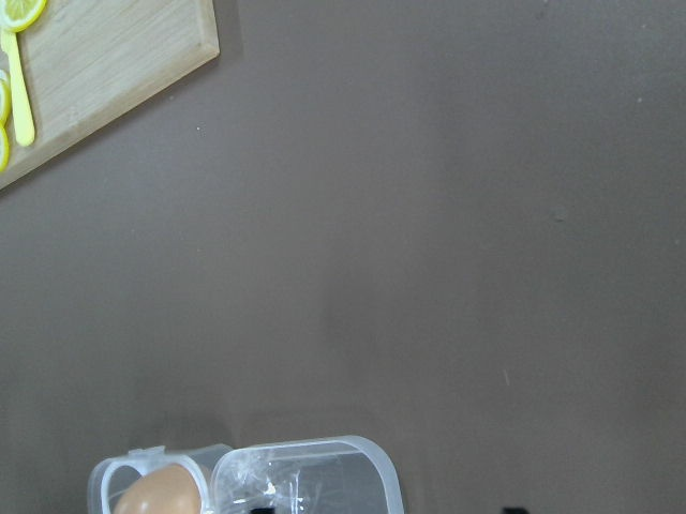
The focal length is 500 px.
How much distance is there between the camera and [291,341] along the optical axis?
0.939ft

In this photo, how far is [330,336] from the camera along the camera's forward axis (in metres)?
0.273

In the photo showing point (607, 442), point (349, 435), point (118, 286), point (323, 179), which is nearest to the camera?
point (607, 442)

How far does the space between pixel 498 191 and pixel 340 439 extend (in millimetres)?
146

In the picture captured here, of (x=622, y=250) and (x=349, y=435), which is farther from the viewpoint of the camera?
(x=349, y=435)

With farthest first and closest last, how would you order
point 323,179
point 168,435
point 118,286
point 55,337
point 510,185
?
point 55,337
point 118,286
point 168,435
point 323,179
point 510,185

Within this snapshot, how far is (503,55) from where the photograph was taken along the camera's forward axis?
0.773ft

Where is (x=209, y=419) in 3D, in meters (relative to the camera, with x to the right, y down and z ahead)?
(-0.085, 0.104, 0.314)

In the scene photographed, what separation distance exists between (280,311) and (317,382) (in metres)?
0.048

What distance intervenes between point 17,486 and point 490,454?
413mm

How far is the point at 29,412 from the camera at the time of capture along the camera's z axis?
1.382 ft

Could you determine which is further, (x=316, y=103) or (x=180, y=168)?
(x=180, y=168)

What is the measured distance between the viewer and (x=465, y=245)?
9.36 inches

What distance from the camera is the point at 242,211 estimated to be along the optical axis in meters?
0.313

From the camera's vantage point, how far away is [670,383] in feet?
0.630

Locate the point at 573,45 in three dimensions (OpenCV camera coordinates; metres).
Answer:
(0.102, -0.093, 0.220)

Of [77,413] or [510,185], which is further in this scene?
[77,413]

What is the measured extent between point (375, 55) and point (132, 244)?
0.732 ft

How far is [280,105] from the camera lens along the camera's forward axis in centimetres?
30.3

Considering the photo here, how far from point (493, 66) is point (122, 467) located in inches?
12.34

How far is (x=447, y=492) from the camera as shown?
0.233 m

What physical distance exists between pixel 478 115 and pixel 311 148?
0.098 m

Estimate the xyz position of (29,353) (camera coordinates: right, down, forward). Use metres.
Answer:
(-0.273, 0.085, 0.428)
